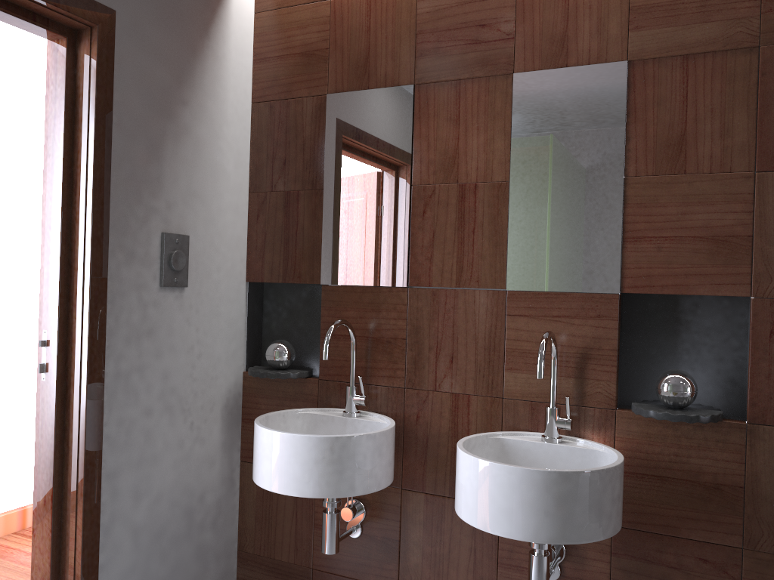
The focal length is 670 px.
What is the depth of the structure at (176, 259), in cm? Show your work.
Endpoints: (174, 233), (173, 287)
True size ≈ 16.5 cm
Size in the image = √((174 - 173)² + (287 - 233)²) = 54 px
Distance from the camera = focal length × true size / size in the image = 670 × 16.5 / 54 = 204.7 cm
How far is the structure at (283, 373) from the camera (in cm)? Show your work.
Endpoints: (247, 371), (312, 375)
True size ≈ 22.2 cm
Size in the image = √((312 - 247)² + (375 - 371)²) = 65 px
Distance from the camera = focal length × true size / size in the image = 670 × 22.2 / 65 = 228.8 cm
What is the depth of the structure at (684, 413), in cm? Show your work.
Endpoints: (631, 409), (722, 415)
True size ≈ 24.0 cm
Size in the image = √((722 - 631)² + (415 - 409)²) = 91 px
Distance from the camera = focal length × true size / size in the image = 670 × 24.0 / 91 = 176.7 cm
